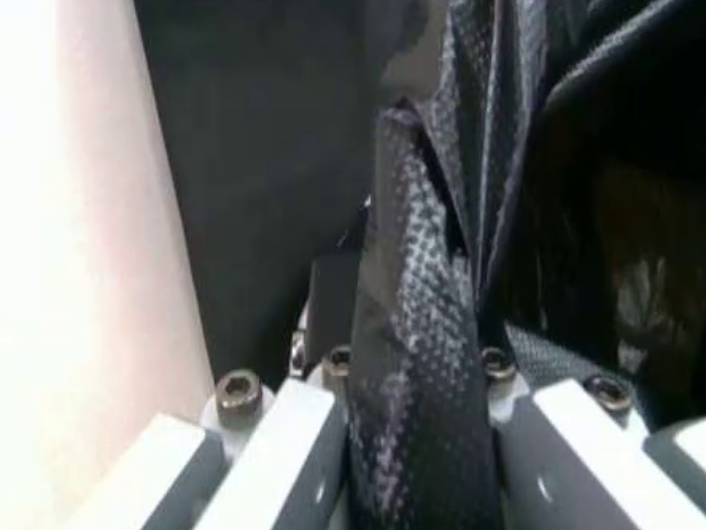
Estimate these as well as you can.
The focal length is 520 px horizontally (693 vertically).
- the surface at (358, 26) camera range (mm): 281
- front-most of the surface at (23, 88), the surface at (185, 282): surface at (23, 88)
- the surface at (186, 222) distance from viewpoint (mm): 266
